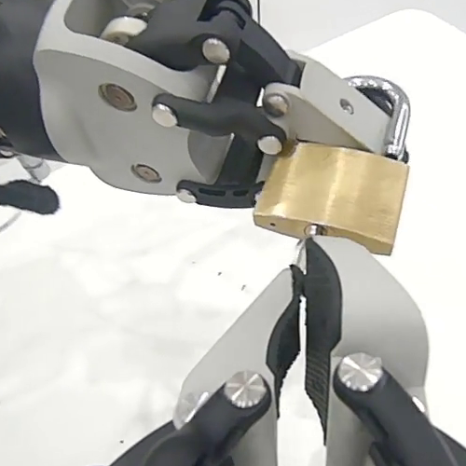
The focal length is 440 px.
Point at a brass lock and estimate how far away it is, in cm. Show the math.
Location: (334, 197)
Endpoints: (266, 181), (402, 209)
Size in the image = √((402 - 266)² + (209 - 181)²) = 139 px
Real size ≈ 4.6 cm
Distance = focal length × real size / size in the image = 440 × 4.6 / 139 = 14.6 cm
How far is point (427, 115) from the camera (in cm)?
39.8
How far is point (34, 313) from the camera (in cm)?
33.8
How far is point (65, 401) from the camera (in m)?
0.294
